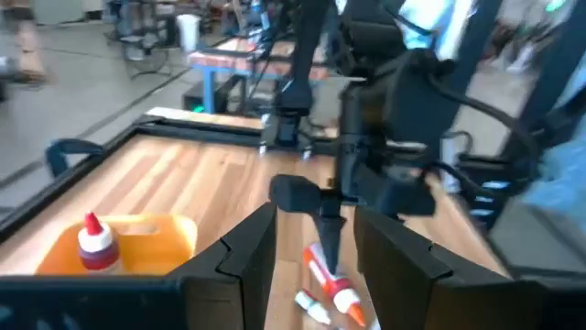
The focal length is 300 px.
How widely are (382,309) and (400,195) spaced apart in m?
0.203

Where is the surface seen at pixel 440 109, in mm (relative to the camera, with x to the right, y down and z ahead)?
(123, -50, 249)

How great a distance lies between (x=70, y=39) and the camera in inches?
178.83

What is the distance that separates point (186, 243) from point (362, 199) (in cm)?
22.1

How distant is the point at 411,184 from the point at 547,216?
2.603m

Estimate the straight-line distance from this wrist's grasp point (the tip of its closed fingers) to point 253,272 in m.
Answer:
0.050

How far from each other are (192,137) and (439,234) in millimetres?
587

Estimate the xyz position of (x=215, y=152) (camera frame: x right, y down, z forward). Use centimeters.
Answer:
(-18.7, -3.8, 69.7)

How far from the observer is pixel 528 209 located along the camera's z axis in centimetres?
222.7

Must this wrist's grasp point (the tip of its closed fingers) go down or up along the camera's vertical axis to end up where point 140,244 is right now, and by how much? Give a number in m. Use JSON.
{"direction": "down", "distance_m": 0.073}

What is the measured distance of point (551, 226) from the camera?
81.07 inches

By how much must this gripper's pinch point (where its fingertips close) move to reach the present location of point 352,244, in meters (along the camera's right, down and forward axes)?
(0.082, 0.103, 0.370)

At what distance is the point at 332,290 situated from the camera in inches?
14.60

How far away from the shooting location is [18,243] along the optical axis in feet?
1.338

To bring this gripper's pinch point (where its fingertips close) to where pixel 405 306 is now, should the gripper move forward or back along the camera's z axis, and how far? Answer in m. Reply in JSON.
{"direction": "back", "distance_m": 0.038}

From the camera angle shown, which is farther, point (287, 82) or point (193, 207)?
point (287, 82)

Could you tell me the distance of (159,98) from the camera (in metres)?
3.364

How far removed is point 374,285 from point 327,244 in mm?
243

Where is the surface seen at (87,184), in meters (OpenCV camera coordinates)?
(-0.380, 0.029, 0.537)

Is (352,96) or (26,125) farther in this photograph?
(26,125)

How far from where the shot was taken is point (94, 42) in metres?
4.604

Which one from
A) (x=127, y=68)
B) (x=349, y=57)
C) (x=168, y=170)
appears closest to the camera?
(x=349, y=57)

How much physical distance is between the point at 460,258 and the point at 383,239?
20 mm

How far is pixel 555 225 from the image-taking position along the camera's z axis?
207.4 centimetres

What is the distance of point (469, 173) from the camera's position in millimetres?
733

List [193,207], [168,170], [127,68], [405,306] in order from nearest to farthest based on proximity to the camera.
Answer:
[405,306], [193,207], [168,170], [127,68]
